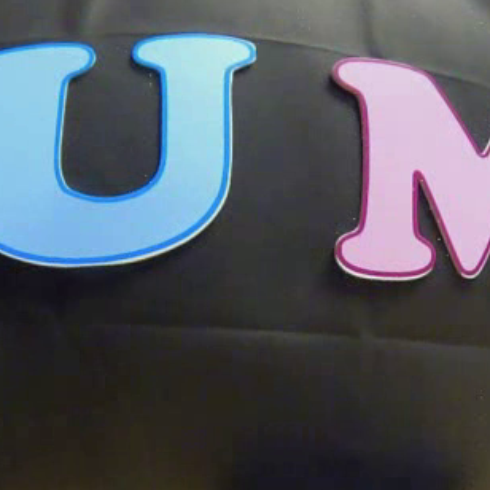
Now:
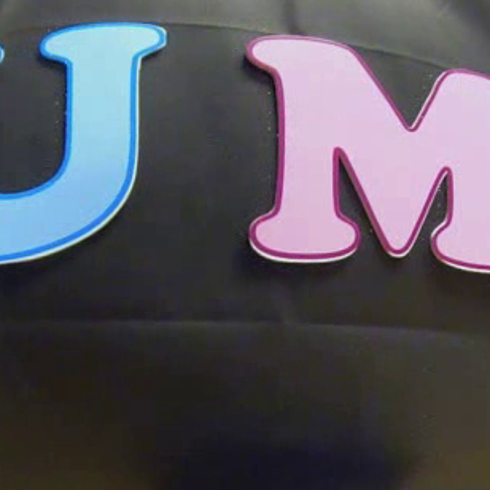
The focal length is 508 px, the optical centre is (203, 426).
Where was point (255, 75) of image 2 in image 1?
[340, 96]
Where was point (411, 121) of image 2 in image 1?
[482, 148]
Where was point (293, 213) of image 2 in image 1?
[375, 232]
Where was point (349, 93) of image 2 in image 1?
[427, 118]
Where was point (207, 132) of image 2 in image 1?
[296, 149]
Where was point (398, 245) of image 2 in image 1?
[469, 267]
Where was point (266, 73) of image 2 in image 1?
[351, 95]
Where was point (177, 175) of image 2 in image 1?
[264, 188]
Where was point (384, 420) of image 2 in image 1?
[448, 433]
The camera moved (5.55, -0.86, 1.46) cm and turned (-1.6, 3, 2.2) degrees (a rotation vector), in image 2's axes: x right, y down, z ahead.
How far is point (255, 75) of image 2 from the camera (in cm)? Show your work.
Same point in image 1: (340, 96)
Lens distortion: too large to triangulate
Depth by eye ≈ 40.8 cm
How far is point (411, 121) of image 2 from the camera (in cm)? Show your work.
Same point in image 1: (482, 148)
Lens distortion: too large to triangulate
Depth by eye ≈ 42.7 cm
